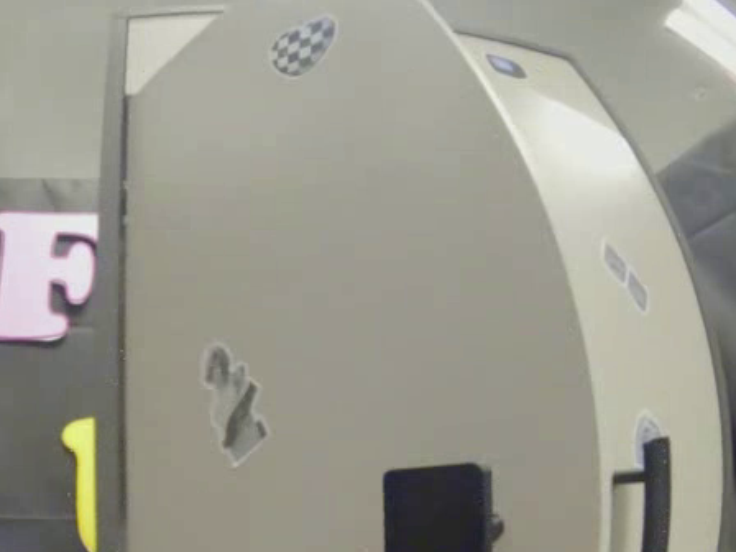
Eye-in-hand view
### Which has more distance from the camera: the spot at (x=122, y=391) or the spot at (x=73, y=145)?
The spot at (x=73, y=145).

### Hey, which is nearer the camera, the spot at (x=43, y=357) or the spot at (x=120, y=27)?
The spot at (x=120, y=27).

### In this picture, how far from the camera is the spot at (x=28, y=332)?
About 82.6 centimetres.

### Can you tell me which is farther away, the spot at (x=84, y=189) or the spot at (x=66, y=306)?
The spot at (x=84, y=189).

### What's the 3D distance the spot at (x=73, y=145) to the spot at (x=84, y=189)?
About 167.8 centimetres.

